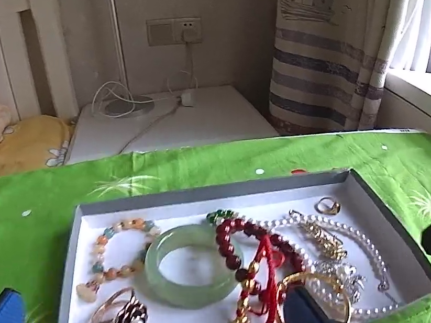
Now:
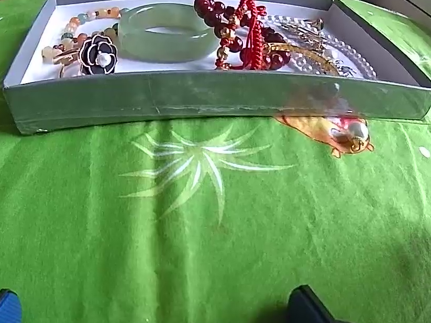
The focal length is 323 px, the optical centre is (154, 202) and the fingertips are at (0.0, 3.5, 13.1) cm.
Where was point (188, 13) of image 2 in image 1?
[210, 235]
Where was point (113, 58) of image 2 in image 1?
[144, 321]
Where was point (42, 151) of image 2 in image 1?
out of view
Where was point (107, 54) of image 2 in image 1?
[139, 319]
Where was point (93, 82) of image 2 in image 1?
out of view
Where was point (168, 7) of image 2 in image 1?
[190, 229]
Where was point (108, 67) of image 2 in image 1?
out of view
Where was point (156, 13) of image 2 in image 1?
[179, 236]
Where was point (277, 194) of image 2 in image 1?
out of view
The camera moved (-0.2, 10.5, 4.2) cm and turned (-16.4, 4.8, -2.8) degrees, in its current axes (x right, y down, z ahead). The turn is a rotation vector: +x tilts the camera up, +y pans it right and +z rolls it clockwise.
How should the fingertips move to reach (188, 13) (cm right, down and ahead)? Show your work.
In image 1: (210, 235)
Lens distortion: too large to triangulate
Depth ≈ 23.0 cm
Right of the camera ≈ 2.8 cm
Down from the camera ≈ -15.4 cm
Offset = (right, down, depth) − fingertips = (2.8, -15.4, 23.0) − (0.0, 3.5, 13.1) = (2.8, -18.9, 9.9) cm
Between the fingers? no
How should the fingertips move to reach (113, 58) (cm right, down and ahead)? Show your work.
In image 1: (144, 321)
Lens distortion: too large to triangulate
Depth ≈ 18.5 cm
Right of the camera ≈ -2.5 cm
Down from the camera ≈ -8.9 cm
Offset = (right, down, depth) − fingertips = (-2.5, -8.9, 18.5) − (0.0, 3.5, 13.1) = (-2.5, -12.4, 5.4) cm
Between the fingers? no
